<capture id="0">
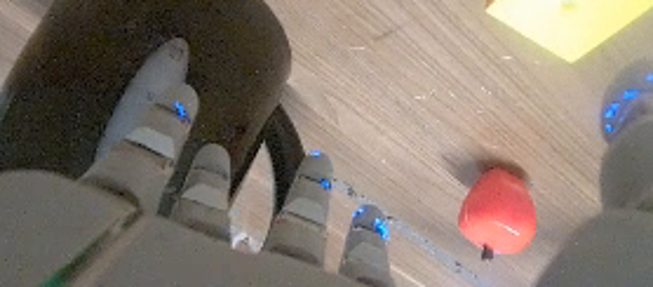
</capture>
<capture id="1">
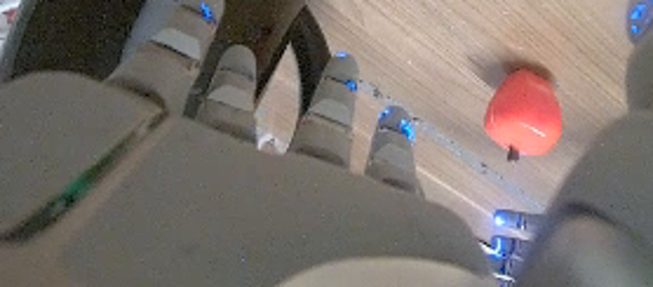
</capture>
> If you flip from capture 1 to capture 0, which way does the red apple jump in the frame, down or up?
down
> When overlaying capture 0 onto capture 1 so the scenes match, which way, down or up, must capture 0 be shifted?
up
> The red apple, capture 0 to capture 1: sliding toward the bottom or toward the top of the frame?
toward the top
